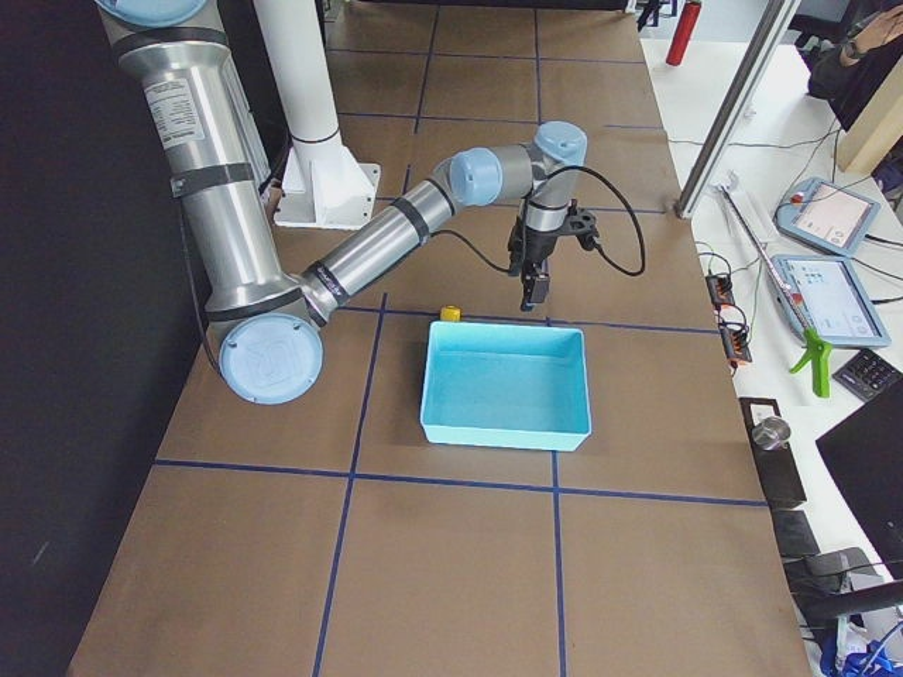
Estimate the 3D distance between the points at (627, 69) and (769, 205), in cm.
70.9
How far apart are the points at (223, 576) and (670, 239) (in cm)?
129.2
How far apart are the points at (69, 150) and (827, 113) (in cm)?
233.1
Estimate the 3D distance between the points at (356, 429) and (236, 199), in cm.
60.7
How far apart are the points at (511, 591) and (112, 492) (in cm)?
82.7
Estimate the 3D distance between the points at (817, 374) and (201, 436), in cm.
137.3
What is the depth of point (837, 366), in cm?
128.4
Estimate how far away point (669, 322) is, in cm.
123.4
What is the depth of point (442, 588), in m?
0.909
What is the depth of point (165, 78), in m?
0.545
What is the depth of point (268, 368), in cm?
61.6
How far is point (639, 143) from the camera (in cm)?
163.8
